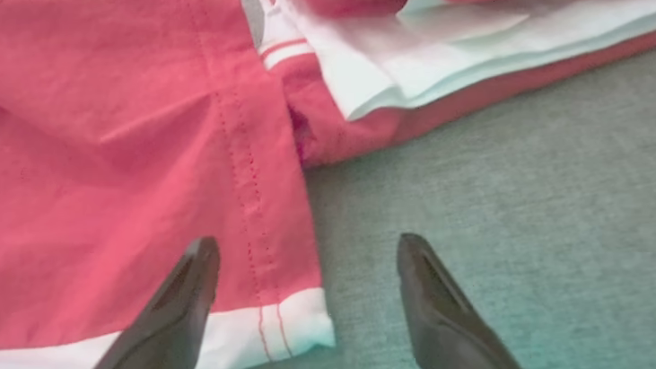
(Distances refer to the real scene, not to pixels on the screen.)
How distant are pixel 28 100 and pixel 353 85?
103 millimetres

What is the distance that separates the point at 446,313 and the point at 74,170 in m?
0.12

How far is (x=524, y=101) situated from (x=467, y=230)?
0.05 meters

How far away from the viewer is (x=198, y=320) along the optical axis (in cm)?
8.6

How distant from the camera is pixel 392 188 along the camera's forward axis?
0.14 meters

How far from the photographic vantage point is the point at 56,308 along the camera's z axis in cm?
12.0

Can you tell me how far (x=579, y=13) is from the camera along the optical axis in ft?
0.47

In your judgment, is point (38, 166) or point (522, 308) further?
point (38, 166)

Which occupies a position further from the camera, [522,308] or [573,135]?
[573,135]

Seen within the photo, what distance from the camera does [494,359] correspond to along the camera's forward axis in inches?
2.81

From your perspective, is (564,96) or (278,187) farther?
(564,96)

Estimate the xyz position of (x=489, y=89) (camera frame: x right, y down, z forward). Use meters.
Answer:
(0.050, -0.029, 0.142)

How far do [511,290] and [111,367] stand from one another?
0.10m

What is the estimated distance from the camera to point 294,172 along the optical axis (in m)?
0.12

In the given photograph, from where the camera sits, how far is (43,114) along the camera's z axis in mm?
135

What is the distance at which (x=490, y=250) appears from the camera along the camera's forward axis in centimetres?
12.2

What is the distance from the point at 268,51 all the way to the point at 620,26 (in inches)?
4.38

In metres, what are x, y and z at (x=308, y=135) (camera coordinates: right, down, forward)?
(-0.006, -0.015, 0.133)

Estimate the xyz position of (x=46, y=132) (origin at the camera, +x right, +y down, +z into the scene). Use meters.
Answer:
(-0.089, -0.017, 0.135)

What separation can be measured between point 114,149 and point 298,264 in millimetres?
68

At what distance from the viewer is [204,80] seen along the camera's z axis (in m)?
0.14
